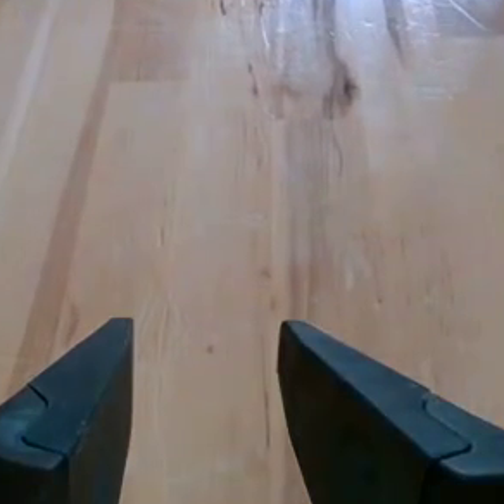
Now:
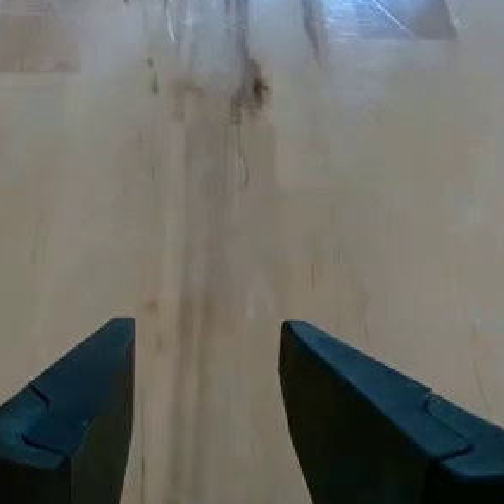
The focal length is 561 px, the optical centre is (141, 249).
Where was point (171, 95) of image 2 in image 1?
[270, 96]
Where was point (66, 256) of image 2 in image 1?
[189, 233]
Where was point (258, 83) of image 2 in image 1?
[347, 83]
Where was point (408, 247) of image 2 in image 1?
[488, 223]
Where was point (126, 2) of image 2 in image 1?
[224, 15]
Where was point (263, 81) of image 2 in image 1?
[352, 81]
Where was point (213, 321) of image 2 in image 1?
[317, 285]
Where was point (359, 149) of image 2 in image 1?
[442, 138]
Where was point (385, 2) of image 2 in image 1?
[464, 3]
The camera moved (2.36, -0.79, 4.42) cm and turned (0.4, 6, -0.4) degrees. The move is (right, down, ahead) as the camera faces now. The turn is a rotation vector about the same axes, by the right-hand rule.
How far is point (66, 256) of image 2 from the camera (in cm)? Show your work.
Match in image 1: (189, 233)
Lens distortion: small
Corrected for the turn = (189, 233) rotated by (-0.4, -6, 0.4) degrees = (130, 237)
Shift in x = 130 - 66 = 64 px
Pixels from centre = 130 - 141 = -11 px
Depth = (focal length * move right - pixels from centre * move ahead) / shift = (561 * 2.36 - (-11) * 4.42) / 64 = (1323.96 - (-48.62)) / 64 = 1372.58 / 64 = 21.4 cm
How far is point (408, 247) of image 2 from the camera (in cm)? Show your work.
Match in image 1: (488, 223)
Lens distortion: small
Corrected for the turn = (488, 223) rotated by (-0.4, -6, 0.4) degrees = (412, 230)
Shift in y = 230 - 247 = -17 px
Pixels from centre = 230 - 249 = -19 px
Depth = (focal length * move down - pixels from centre * move ahead) / shift = (561 * (-0.79) - (-19) * 4.42) / (-17) = (-443.19 - (-83.98)) / (-17) = -359.21 / (-17) = 21.1 cm
